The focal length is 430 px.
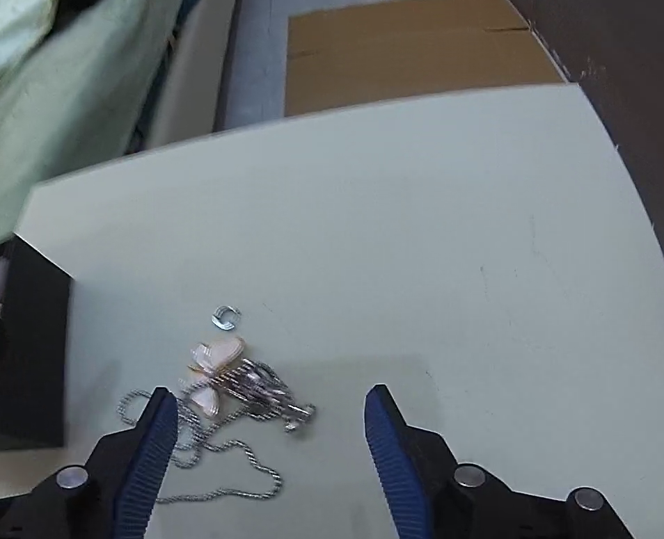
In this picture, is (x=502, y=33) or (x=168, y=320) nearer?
(x=168, y=320)

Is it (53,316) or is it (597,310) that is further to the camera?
(53,316)

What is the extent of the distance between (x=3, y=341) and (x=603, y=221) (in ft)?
0.91

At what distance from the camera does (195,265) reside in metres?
0.24

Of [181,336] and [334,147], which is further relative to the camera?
[334,147]

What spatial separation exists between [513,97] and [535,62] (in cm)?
85.7

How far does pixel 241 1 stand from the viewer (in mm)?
1326

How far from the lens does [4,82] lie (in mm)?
488

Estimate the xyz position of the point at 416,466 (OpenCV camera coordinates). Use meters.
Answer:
(0.019, 0.041, 0.083)

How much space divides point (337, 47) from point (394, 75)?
21.1cm

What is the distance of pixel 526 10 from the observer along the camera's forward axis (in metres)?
0.95

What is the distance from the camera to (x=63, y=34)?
0.52 m

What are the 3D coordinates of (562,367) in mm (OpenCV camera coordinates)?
(106, 42, 171)

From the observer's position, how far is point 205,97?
797mm

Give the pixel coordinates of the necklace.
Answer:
(240, 398)

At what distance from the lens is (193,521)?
0.552 ft

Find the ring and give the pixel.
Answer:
(226, 316)

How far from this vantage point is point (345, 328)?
0.666 ft

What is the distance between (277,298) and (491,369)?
111mm
